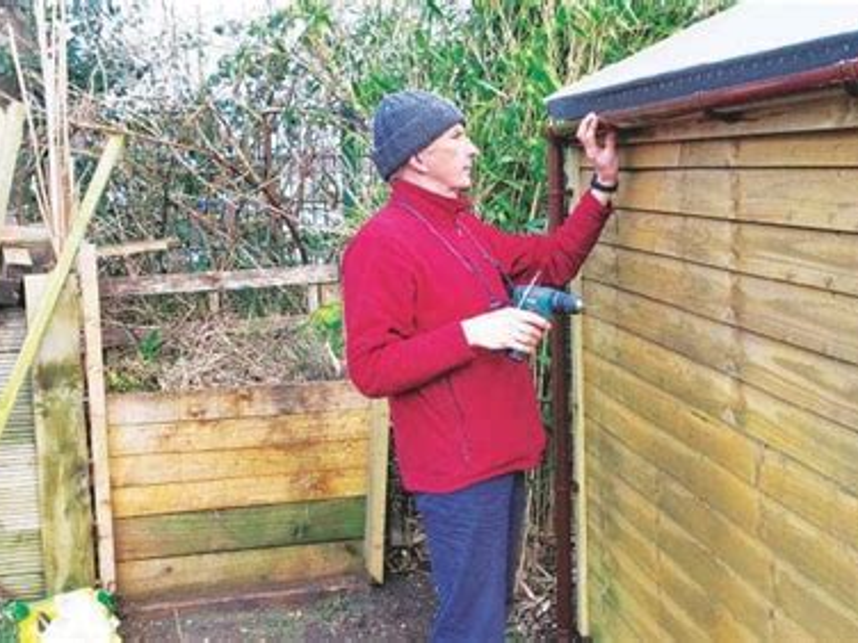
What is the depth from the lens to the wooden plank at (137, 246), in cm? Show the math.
Edges: (96, 253), (178, 241)
True size parallel to the image plane ≈ 36.8 cm
Size in pixels = √((178 - 96)² + (253 - 241)²) = 83 px
Focal length ≈ 1140 px
Depth = focal length × true size / size in pixels = 1140 × 36.8 / 83 = 505.4 cm
